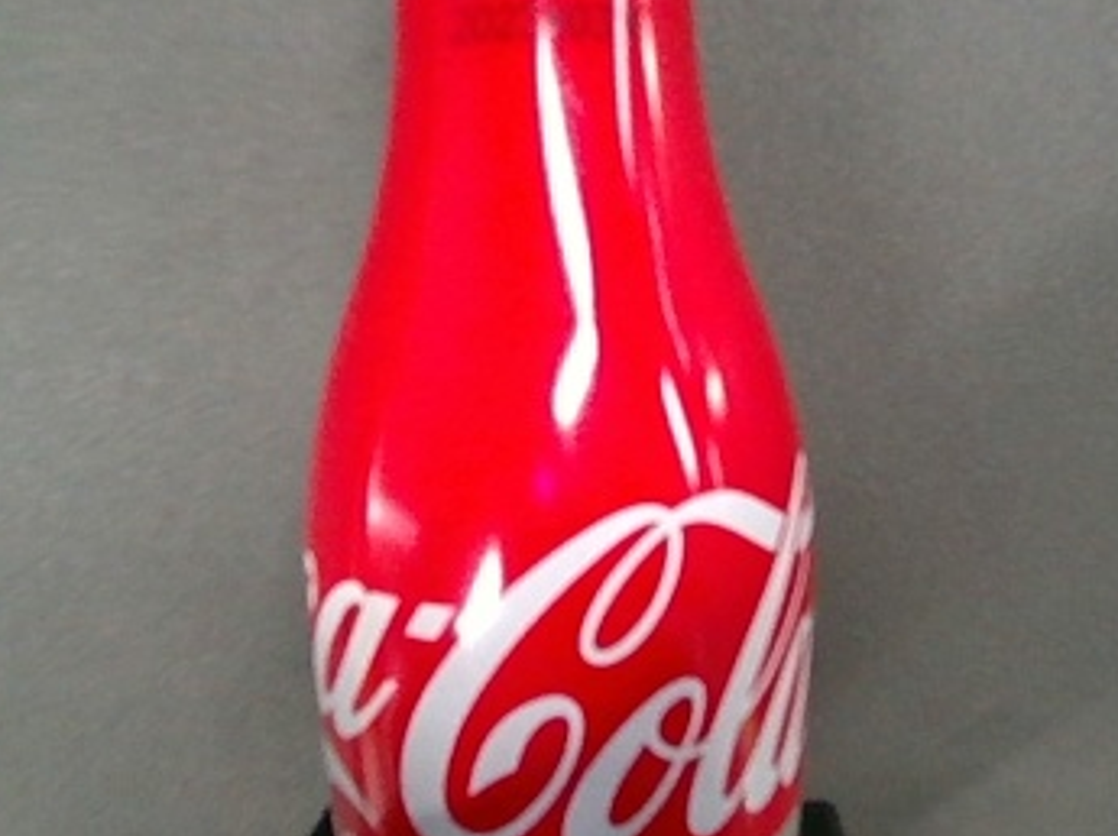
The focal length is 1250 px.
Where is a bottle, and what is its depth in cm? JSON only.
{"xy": [559, 562], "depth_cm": 10.0}
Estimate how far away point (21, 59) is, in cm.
14.7
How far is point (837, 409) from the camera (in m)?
0.16
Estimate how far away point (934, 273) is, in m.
0.16
